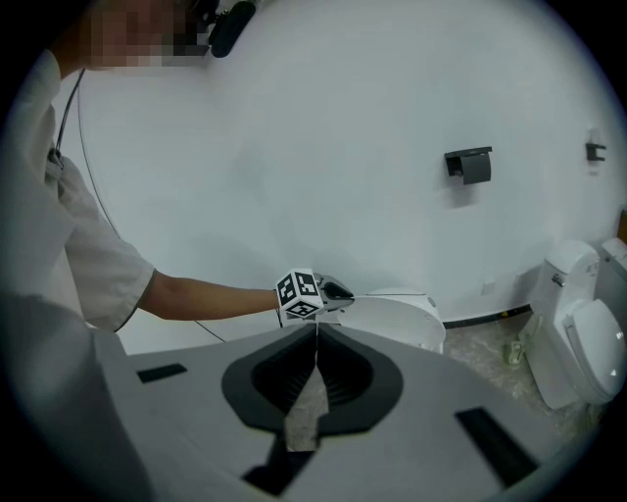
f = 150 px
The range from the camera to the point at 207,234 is 615 millimeters.
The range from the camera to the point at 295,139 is 634 millimeters.
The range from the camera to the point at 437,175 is 483 millimeters.
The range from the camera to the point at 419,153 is 473 millimeters.
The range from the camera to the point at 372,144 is 530 millimeters.
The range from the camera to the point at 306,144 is 631 millimeters.
